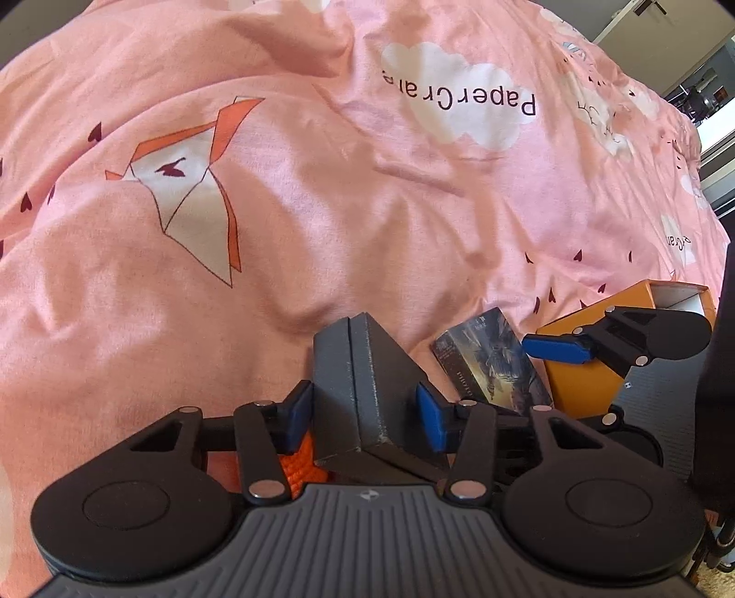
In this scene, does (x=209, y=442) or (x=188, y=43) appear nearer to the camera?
(x=209, y=442)

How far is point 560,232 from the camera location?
12.06 inches

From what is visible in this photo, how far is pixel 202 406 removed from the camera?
131 millimetres

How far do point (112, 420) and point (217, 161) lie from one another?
15.0cm

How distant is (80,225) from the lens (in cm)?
10.9

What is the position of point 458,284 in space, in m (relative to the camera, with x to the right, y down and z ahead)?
(0.063, -0.016, 0.237)

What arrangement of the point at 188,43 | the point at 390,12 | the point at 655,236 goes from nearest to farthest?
1. the point at 188,43
2. the point at 390,12
3. the point at 655,236

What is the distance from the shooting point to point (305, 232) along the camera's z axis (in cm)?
19.0

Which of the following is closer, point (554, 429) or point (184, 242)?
point (554, 429)

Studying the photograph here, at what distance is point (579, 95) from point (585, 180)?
261 mm

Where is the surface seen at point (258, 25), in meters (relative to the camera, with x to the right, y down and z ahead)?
(-0.087, -0.223, 0.193)

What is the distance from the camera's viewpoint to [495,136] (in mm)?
295

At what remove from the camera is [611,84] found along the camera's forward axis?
587mm

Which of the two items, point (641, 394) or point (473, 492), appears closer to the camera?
point (473, 492)

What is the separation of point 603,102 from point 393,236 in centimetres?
55.5

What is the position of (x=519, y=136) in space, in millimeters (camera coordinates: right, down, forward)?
(152, -173, 292)

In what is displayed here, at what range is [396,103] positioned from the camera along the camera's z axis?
252mm

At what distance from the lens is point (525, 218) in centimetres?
31.4

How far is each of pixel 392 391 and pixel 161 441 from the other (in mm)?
90

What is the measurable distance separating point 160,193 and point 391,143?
183 mm

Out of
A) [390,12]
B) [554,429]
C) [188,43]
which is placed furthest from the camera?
[390,12]

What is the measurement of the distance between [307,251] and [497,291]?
0.15 m

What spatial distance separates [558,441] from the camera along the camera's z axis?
80 millimetres
